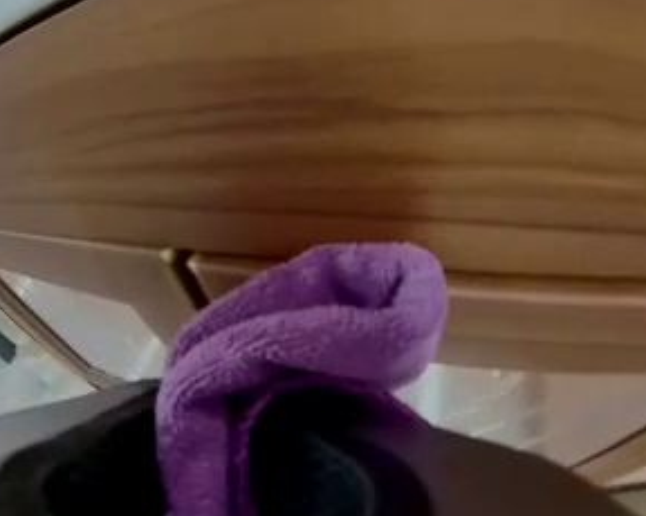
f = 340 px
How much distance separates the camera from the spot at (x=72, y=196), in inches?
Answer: 3.9 inches
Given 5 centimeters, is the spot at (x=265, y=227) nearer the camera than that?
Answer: no
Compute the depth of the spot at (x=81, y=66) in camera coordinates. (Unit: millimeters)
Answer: 73 millimeters
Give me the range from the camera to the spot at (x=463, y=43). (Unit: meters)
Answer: 0.054 meters
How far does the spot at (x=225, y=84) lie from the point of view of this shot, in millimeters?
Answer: 63 millimeters
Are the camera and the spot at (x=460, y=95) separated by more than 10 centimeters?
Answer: no
